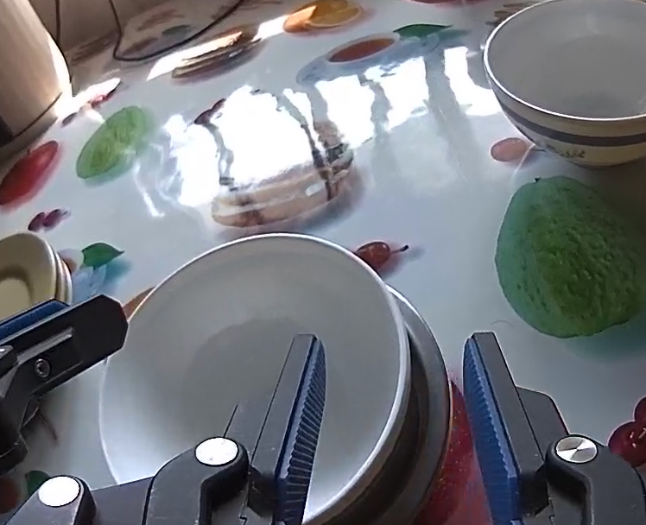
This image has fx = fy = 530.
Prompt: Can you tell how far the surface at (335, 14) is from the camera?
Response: 43.8 centimeters

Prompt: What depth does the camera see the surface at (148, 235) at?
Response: 33.8 centimeters

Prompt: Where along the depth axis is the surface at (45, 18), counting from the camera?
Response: 64.0 centimeters

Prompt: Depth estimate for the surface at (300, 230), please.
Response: 29.3 centimeters

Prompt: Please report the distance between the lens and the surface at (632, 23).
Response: 22.4 centimeters

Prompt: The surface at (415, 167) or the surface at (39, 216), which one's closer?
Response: the surface at (415, 167)

